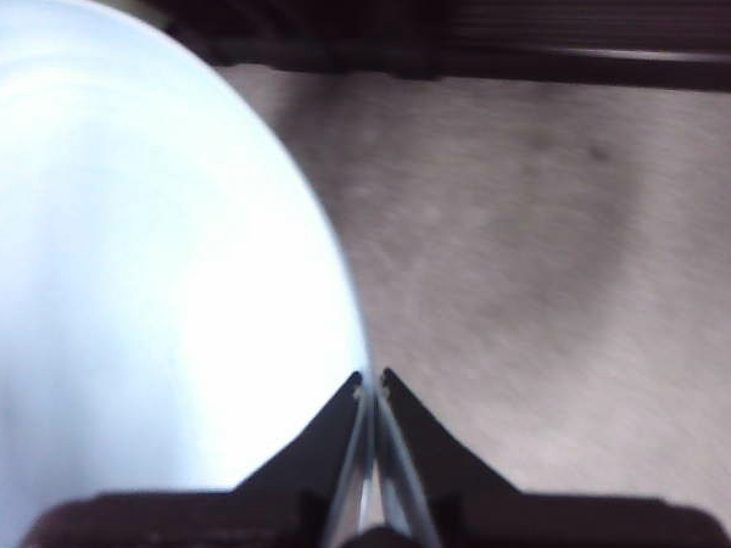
Of the two, the surface at x=324, y=207 and the surface at x=11, y=458, the one nearest the camera is the surface at x=11, y=458.
The surface at x=693, y=463 sits 21.2cm from the camera.
Of the two, the surface at x=60, y=218 and the surface at x=628, y=462, the farther is the surface at x=628, y=462.
Depth comparison of the surface at x=455, y=530 and the surface at x=207, y=80: the farther is the surface at x=207, y=80.
In the real scene, the surface at x=11, y=458 and the surface at x=207, y=80 are separated by 14.4cm, point to point.
Between the surface at x=628, y=462 and the surface at x=324, y=207, the distance is 18.5cm.
